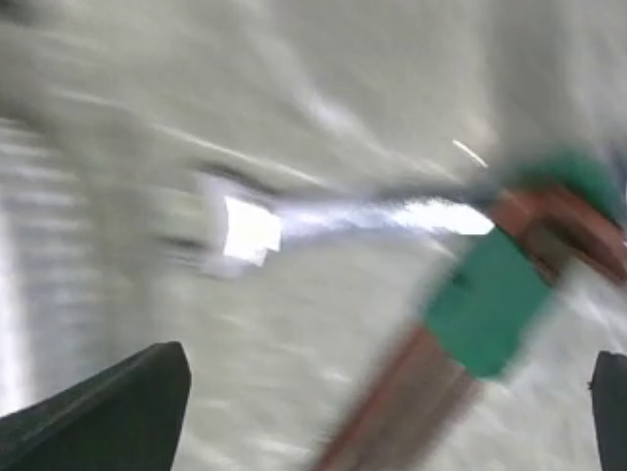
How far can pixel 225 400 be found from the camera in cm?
35.4

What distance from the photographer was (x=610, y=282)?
280mm

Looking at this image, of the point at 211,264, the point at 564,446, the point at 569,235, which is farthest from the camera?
the point at 211,264

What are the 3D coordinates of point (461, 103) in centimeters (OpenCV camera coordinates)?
(5.7, -5.1, 29.0)

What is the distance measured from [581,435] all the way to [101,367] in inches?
8.72

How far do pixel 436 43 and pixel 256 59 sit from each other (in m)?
0.075

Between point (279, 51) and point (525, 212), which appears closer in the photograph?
point (525, 212)

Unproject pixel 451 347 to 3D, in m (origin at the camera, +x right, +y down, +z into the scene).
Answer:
(0.054, 0.044, 0.289)

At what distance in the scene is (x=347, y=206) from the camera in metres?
0.314

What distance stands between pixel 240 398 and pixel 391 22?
0.178m

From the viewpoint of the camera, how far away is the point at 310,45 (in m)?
0.308

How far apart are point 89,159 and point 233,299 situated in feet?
0.293

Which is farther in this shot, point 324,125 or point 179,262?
point 179,262

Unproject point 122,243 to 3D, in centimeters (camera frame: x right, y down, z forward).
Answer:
(-8.5, 0.4, 35.8)

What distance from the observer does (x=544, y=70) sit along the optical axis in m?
0.276

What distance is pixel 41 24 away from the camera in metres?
0.351

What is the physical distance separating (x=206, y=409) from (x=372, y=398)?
0.271 ft

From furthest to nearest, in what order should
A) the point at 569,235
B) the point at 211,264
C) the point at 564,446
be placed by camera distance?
1. the point at 211,264
2. the point at 564,446
3. the point at 569,235

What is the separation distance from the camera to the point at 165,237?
13.73 inches

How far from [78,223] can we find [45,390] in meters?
0.076

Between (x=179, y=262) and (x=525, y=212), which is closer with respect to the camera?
(x=525, y=212)

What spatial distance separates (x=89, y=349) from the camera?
357mm

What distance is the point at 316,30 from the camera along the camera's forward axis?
1.003 ft
